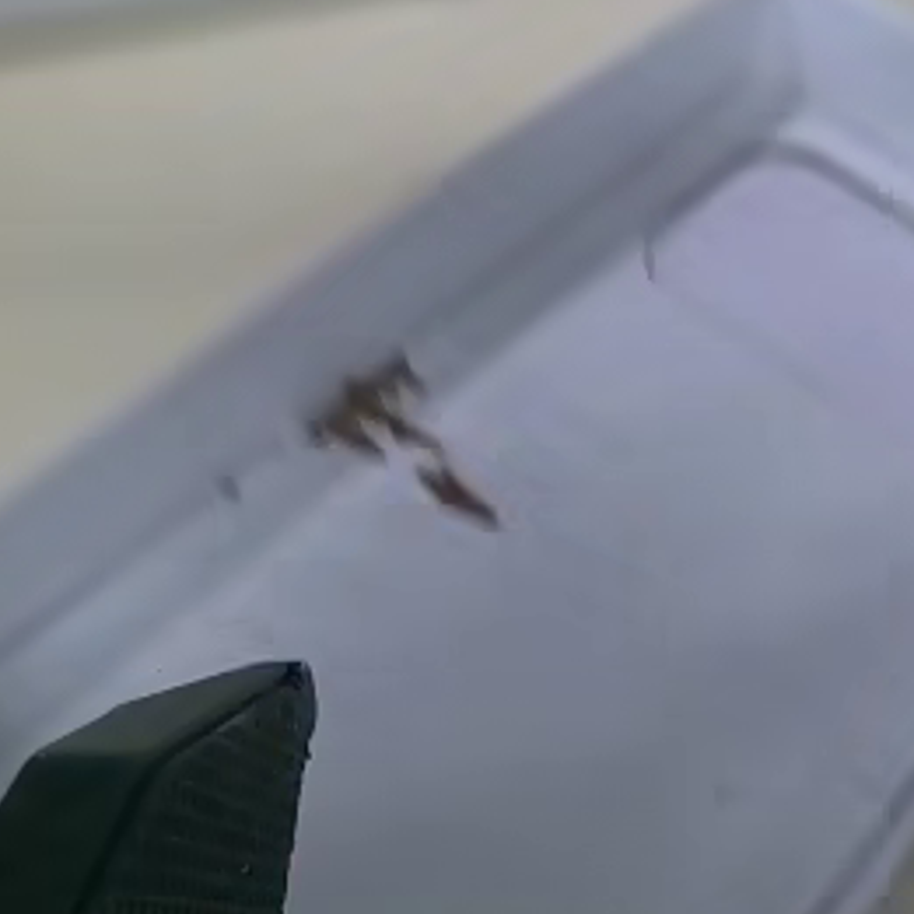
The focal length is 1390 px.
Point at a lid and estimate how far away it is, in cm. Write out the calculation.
Location: (628, 656)
Edges: (280, 298), (904, 850)
Apparent size = √((904 - 280)² + (850 - 298)²) = 833 px
Real size ≈ 11.5 cm
Distance from the camera = focal length · real size / apparent size = 1390 · 11.5 / 833 = 19.2 cm
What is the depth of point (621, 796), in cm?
18.0
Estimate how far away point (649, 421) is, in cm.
21.7
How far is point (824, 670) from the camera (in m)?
0.196
